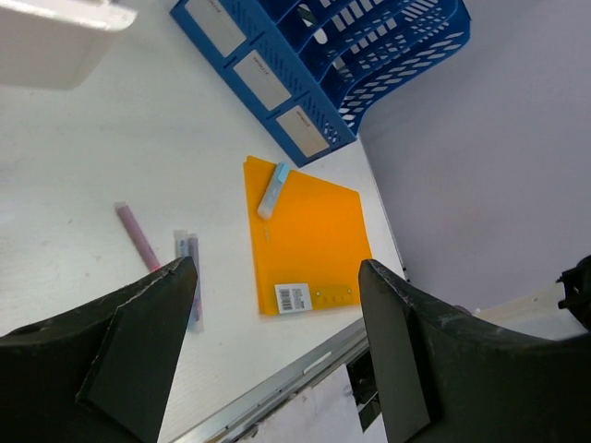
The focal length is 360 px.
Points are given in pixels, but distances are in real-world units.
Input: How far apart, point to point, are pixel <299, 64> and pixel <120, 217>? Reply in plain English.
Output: The Euclidean distance from pixel <299, 64> to pixel <120, 217> measures 322 millimetres.
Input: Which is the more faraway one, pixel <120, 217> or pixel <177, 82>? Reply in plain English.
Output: Between pixel <120, 217> and pixel <177, 82>, the object deeper in the scene is pixel <177, 82>.
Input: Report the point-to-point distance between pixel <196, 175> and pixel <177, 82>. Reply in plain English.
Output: Pixel <196, 175> and pixel <177, 82> are 139 millimetres apart.
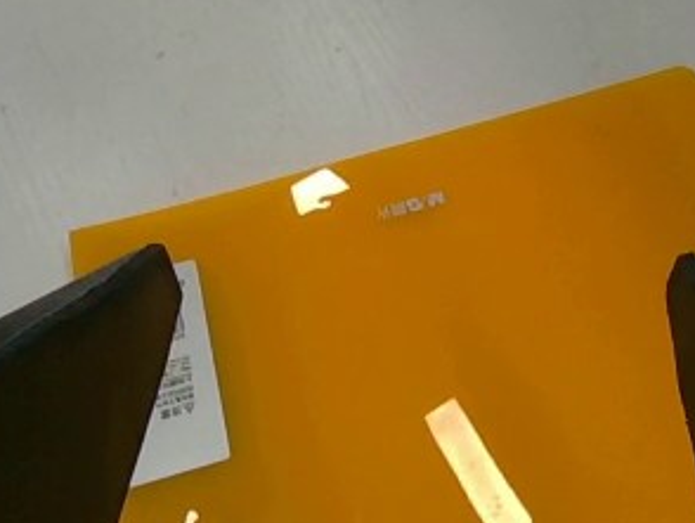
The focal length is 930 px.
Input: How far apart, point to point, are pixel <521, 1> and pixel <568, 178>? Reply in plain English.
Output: The Euclidean distance from pixel <521, 1> to pixel <568, 178> measures 80 millimetres.
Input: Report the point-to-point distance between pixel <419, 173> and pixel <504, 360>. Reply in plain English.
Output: Pixel <419, 173> and pixel <504, 360> are 75 millimetres apart.
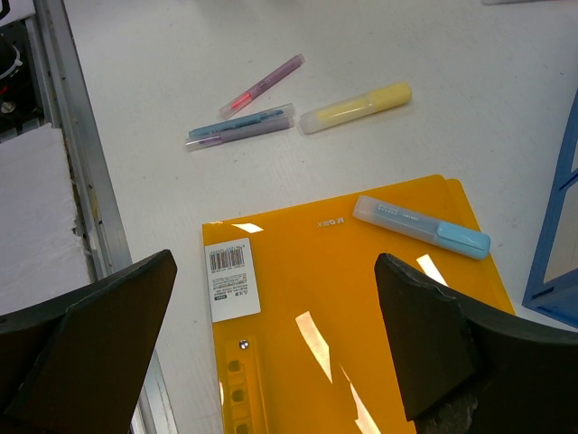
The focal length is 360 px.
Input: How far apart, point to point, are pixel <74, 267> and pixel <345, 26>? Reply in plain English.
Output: The Euclidean distance from pixel <74, 267> to pixel <345, 26> measures 414 millimetres.
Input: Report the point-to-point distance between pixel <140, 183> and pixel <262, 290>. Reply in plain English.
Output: Pixel <140, 183> and pixel <262, 290> are 186 millimetres apart.
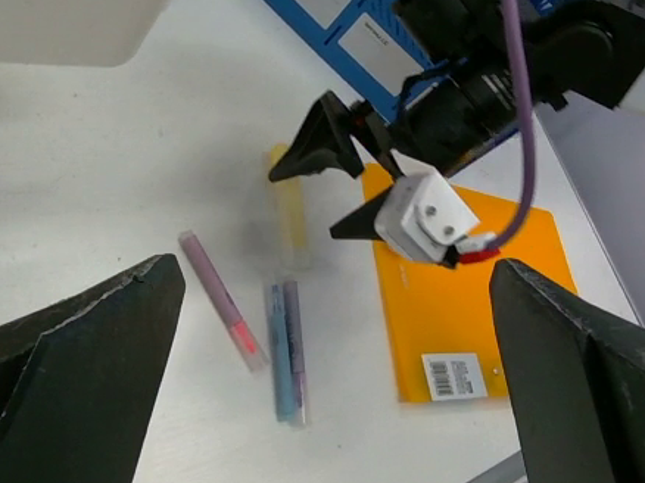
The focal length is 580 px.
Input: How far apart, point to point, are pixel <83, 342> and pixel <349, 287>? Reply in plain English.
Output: The Euclidean distance from pixel <83, 342> to pixel <349, 287> measures 431 millimetres.
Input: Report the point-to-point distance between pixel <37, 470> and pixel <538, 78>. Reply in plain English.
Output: Pixel <37, 470> and pixel <538, 78> are 330 millimetres apart.
